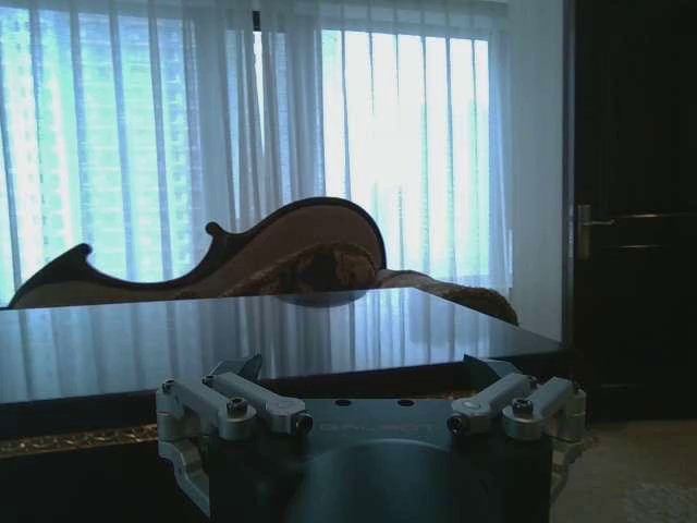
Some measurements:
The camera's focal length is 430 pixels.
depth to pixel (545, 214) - 2.1 m
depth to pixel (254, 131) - 2.5 m
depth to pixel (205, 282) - 1.9 m
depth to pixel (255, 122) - 2.5 m
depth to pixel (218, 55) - 2.4 m
